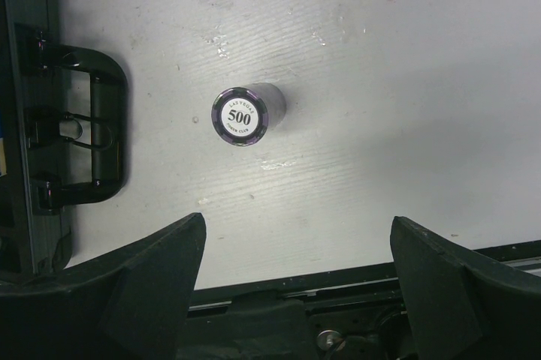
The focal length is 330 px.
fingers to the handle how far
In mm, please.
238 mm.
